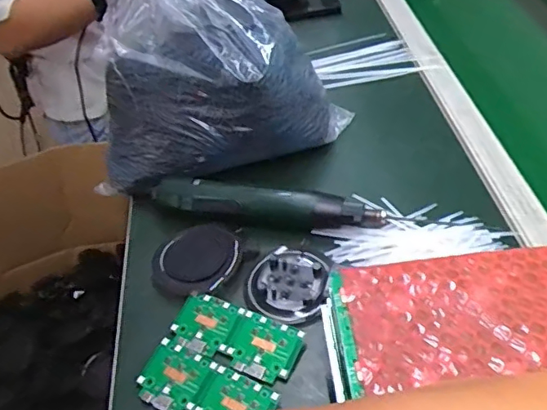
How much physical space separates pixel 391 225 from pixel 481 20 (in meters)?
0.93

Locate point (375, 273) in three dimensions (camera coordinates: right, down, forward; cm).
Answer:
(7.3, 4.9, 39.1)

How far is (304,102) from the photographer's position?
62.4cm

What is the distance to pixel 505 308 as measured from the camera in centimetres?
36.3

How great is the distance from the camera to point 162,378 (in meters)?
0.46

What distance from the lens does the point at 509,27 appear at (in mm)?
1289

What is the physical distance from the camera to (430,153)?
0.77m

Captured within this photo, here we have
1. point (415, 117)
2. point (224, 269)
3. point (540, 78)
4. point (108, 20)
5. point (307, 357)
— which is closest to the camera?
point (307, 357)

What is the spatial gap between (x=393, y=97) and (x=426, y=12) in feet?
2.01

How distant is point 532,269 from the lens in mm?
384

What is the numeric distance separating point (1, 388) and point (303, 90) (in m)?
0.79

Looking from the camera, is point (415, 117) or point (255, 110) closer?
point (255, 110)

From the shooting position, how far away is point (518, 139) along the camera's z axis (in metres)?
1.50

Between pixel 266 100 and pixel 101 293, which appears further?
pixel 101 293

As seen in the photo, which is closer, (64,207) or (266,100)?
(266,100)

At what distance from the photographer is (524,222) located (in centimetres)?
55.6

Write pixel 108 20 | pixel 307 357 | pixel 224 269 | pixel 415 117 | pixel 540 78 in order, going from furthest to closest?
pixel 540 78 > pixel 415 117 > pixel 108 20 > pixel 224 269 > pixel 307 357

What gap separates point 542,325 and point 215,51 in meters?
0.39

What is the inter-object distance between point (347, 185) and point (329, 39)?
0.34 metres

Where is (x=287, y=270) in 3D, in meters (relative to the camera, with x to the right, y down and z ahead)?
(0.014, 0.065, 0.538)

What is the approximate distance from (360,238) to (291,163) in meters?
0.15

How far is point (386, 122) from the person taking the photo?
0.73 metres

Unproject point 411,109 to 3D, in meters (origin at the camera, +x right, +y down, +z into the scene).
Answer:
(0.190, -0.132, 0.751)
